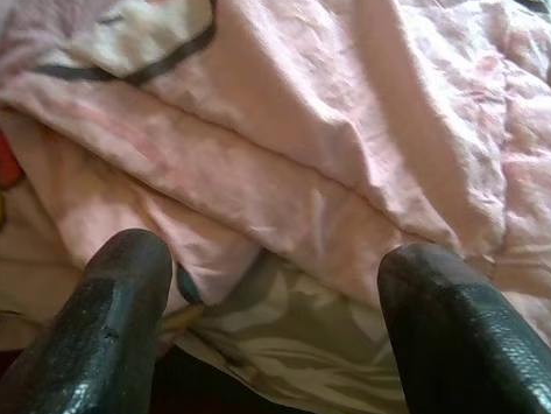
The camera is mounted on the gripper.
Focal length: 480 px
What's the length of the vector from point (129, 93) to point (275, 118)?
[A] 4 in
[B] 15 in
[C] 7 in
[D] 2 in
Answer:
[A]
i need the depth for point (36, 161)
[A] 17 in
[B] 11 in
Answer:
[B]
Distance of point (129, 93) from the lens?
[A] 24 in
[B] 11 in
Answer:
[B]
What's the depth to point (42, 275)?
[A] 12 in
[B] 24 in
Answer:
[A]
